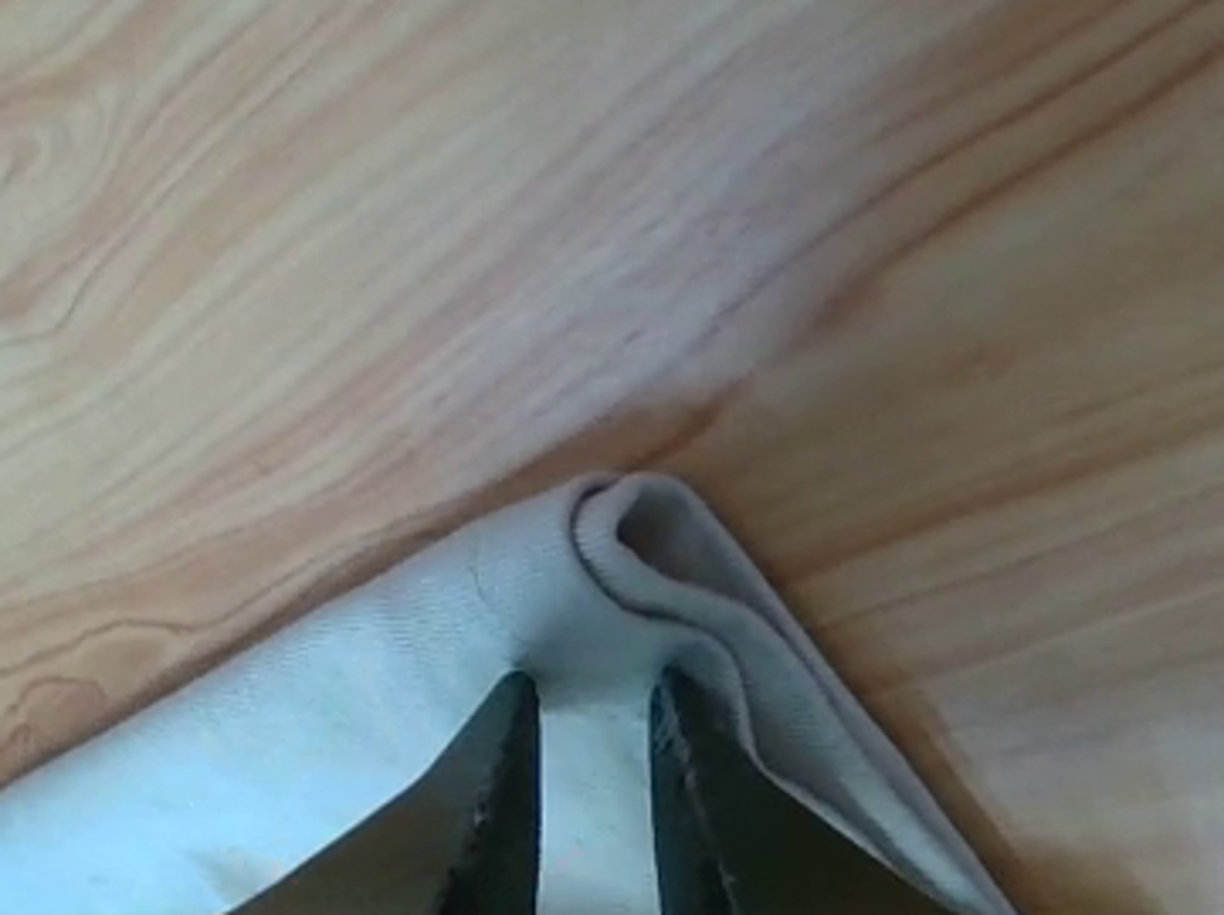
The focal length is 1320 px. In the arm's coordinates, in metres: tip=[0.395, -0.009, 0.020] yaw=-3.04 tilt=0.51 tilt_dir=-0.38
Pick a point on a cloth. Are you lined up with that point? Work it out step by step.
Cloth: pixel (598, 584)
Going straight down, the gripper lands at: (603, 700)
Gap right in the image ~ 0.001 m
Gap up in the image ~ 0.020 m
Image right, in the arm's axes = (cos(yaw), sin(yaw)) = (cos(-3.04), sin(-3.04)) = (-0.995, -0.101)
Image up, in the arm's axes = (-sin(yaw), cos(yaw)) = (0.101, -0.995)
Move = gap right * image right + gap up * image up = 0.001 * (-0.995, -0.101) + 0.020 * (0.101, -0.995) = (0.001, -0.020) m
New position = tip + move = (0.395, -0.009) + (0.001, -0.020) = (0.396, -0.029) m
Length of the move = sqrt(0.001**2 + (-0.020)**2) = 0.02002 m
Lined up (within 0.02 m)? 0.02002 >= 0.02, so no
